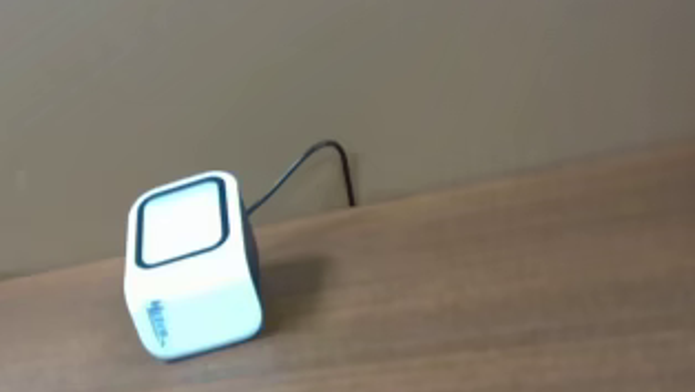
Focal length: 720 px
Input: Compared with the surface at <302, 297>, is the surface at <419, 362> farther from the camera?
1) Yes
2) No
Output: 2) No
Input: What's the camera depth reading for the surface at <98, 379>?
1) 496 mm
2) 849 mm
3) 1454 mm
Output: 1) 496 mm
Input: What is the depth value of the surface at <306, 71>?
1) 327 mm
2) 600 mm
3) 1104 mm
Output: 2) 600 mm
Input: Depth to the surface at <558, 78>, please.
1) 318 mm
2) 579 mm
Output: 2) 579 mm
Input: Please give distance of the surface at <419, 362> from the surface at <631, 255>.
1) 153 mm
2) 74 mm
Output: 1) 153 mm
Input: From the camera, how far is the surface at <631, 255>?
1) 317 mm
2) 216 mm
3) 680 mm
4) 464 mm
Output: 4) 464 mm
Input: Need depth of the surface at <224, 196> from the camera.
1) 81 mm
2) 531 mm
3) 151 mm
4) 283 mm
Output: 2) 531 mm
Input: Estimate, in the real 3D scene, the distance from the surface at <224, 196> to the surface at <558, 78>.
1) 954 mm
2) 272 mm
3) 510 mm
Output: 2) 272 mm
